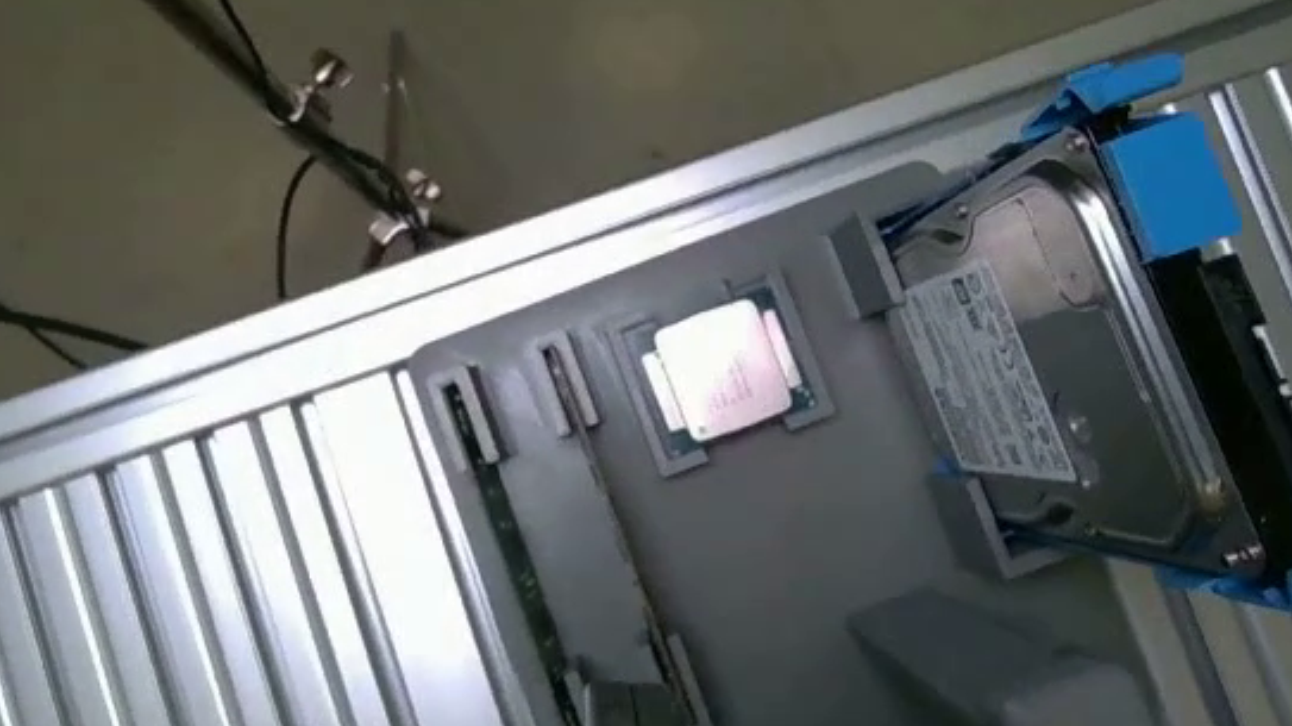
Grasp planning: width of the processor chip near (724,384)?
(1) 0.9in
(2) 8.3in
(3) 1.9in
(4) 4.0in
(3)
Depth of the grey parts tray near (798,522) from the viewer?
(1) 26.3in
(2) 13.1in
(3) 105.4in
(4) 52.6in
(2)
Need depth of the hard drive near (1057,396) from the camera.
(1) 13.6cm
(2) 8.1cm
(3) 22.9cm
(3)
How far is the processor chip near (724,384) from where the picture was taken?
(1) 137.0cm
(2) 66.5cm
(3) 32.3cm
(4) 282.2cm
(3)
